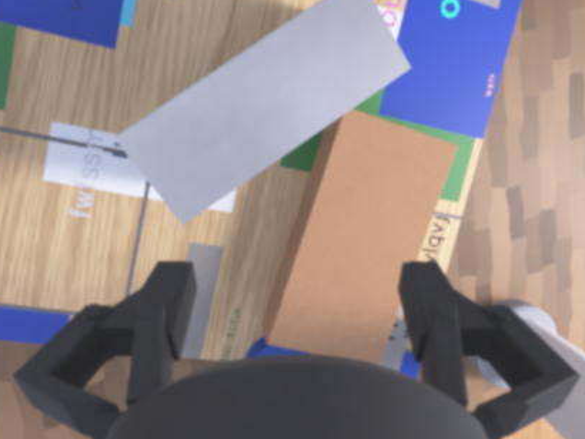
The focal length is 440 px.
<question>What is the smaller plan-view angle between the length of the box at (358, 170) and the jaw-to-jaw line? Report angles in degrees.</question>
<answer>72</answer>
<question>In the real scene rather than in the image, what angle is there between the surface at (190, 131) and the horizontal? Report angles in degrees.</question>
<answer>0</answer>
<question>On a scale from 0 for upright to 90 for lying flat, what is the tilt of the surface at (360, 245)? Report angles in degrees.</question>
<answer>90</answer>
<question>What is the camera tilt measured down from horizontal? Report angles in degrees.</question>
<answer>72</answer>
